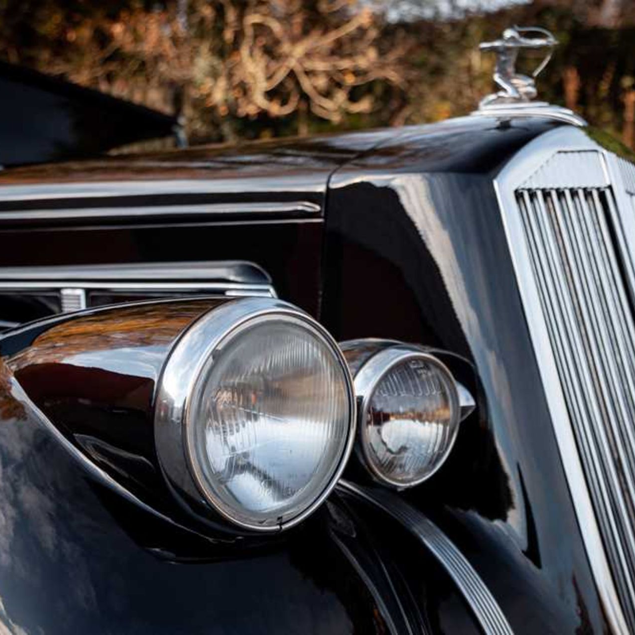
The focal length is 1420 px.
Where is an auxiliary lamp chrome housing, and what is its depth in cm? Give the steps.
Location: (403, 410)
Endpoints: (390, 341), (419, 482)
Size in the image = √((419 − 390)² + (482 − 341)²) = 144 px
True size ≈ 16.1 cm
Depth = focal length × true size ÷ size in the image = 1420 × 16.1 ÷ 144 = 158.8 cm
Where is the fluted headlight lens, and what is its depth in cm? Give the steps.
Location: (258, 417)
Endpoints: (247, 527), (270, 300)
Size in the image = √((270 − 247)² + (527 − 300)²) = 228 px
True size ≈ 23.0 cm
Depth = focal length × true size ÷ size in the image = 1420 × 23.0 ÷ 228 = 143.2 cm
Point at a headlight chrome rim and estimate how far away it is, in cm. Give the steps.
Location: (188, 391)
Endpoints: (217, 519), (243, 299)
Size in the image = √((243 − 217)² + (519 − 299)²) = 222 px
True size ≈ 21.5 cm
Depth = focal length × true size ÷ size in the image = 1420 × 21.5 ÷ 222 = 137.5 cm
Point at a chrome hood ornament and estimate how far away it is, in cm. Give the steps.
Location: (519, 81)
Endpoints: (512, 27), (529, 113)
Size in the image = √((529 − 512)² + (113 − 27)²) = 88 px
True size ≈ 12.3 cm
Depth = focal length × true size ÷ size in the image = 1420 × 12.3 ÷ 88 = 198.5 cm
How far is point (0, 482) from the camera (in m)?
1.426
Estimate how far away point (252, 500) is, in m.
1.415
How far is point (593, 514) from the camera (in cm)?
162.9
